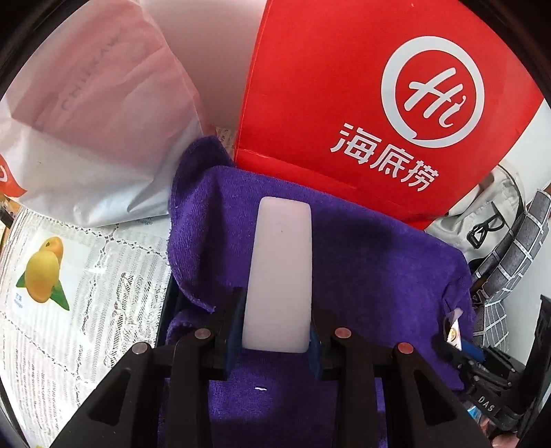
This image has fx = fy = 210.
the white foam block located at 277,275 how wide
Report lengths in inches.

~1.2in.

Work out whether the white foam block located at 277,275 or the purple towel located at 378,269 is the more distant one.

The purple towel.

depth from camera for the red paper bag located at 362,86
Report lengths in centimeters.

~9.0cm.

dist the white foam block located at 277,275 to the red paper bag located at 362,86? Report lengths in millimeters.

~116mm.

